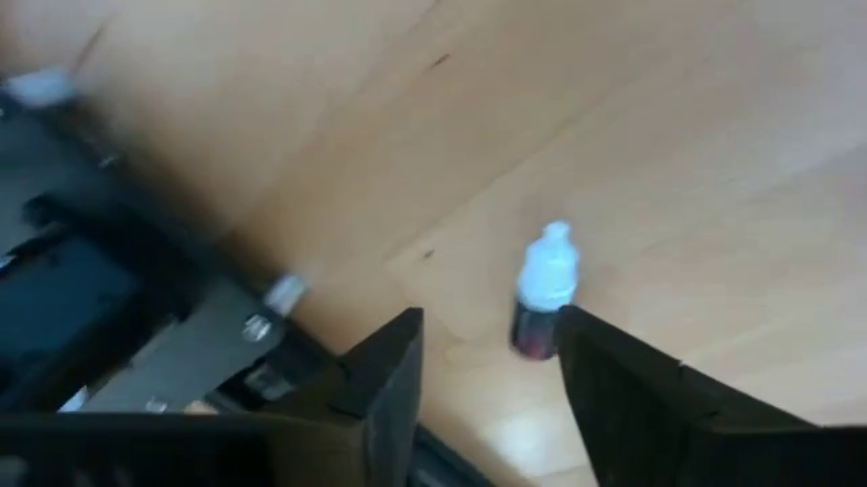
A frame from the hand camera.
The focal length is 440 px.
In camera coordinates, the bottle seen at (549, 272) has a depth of 13.1 cm.
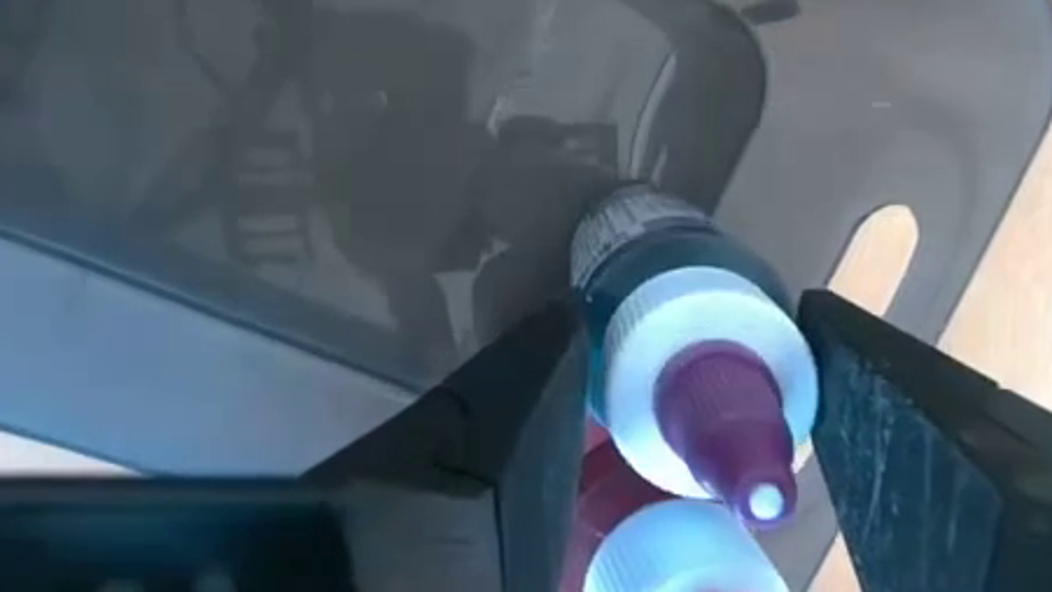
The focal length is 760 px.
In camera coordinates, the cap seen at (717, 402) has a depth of 9.2 cm.
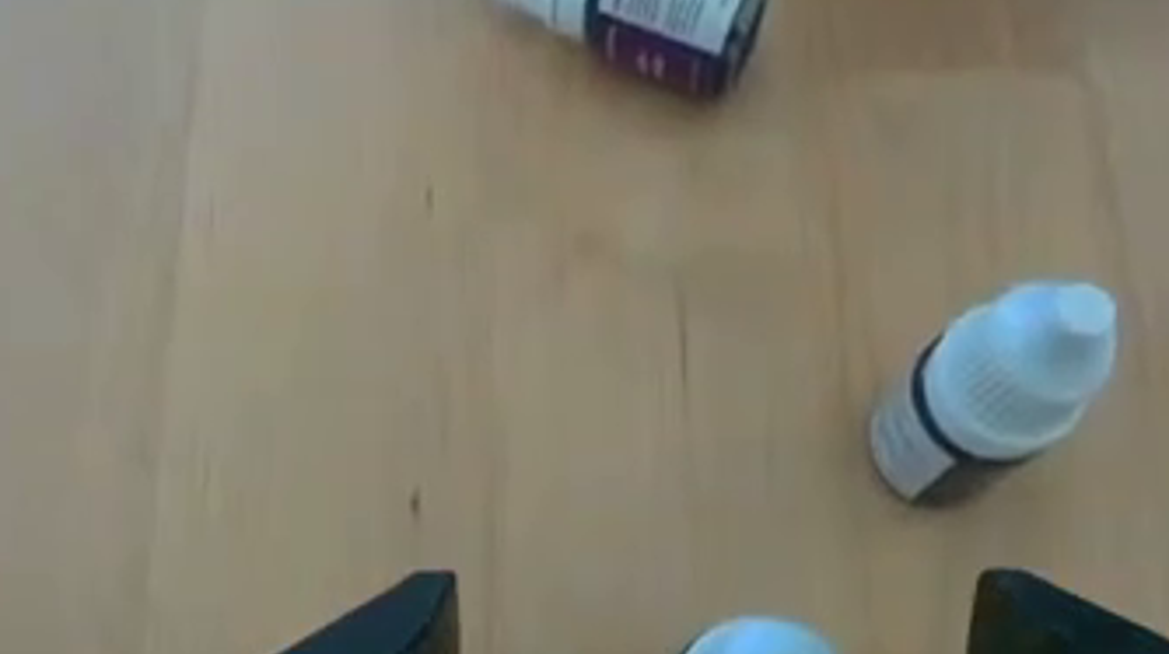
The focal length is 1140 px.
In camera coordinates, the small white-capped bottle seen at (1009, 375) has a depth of 12.1 cm.
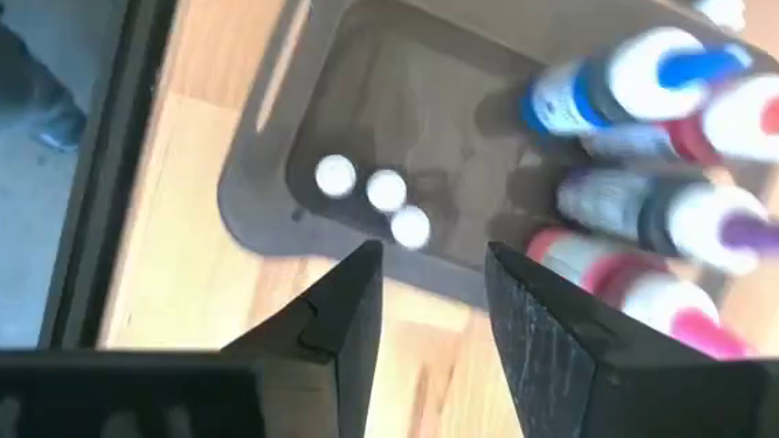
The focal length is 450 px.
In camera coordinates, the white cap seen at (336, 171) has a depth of 20.7 cm.
